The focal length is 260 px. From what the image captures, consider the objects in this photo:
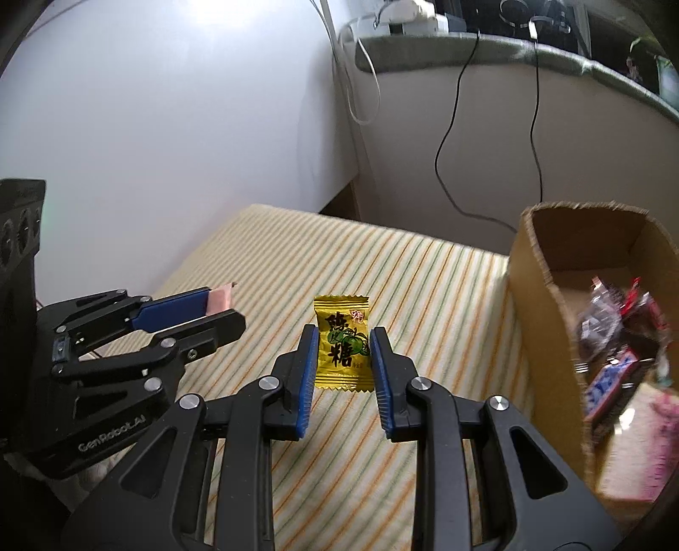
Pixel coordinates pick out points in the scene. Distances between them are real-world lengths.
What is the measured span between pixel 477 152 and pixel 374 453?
1.569ft

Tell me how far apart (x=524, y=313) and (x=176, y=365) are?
195 mm

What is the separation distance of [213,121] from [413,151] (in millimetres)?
368

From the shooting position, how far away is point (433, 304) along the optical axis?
18.1cm

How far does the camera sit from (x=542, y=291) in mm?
108

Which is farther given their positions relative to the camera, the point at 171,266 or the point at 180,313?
the point at 171,266

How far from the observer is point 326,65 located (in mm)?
400

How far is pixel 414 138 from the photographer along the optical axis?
450 millimetres

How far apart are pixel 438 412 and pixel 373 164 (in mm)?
564

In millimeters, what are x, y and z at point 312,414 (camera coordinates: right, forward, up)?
(-18, 145, -92)

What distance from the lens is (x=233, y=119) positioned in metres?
0.303

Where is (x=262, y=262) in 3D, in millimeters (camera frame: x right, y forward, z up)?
(-78, 253, 5)

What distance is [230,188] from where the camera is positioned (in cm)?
34.2

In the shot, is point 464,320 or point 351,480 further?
point 464,320

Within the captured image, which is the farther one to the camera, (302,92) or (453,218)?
(453,218)

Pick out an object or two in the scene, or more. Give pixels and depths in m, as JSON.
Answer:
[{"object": "cardboard box", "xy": [547, 271], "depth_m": 0.105}, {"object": "yellow candy", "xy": [341, 343], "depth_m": 0.111}]

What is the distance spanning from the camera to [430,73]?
0.343m

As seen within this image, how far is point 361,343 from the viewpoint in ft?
0.361
